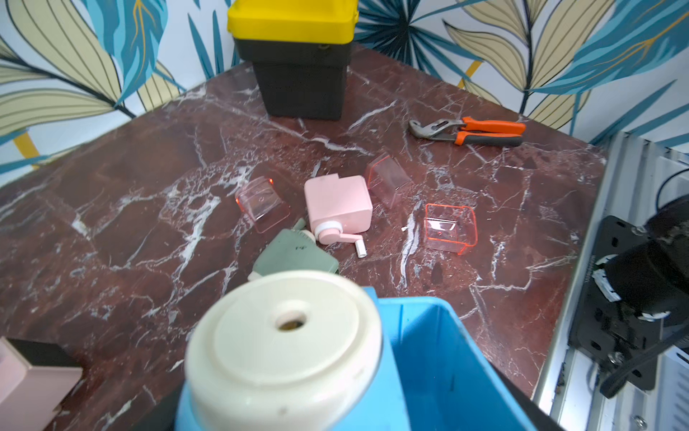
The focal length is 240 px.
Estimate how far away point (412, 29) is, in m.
0.56
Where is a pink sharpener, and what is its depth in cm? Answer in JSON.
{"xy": [338, 199], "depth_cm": 29.4}
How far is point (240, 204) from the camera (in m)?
0.33
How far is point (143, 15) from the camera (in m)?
0.42
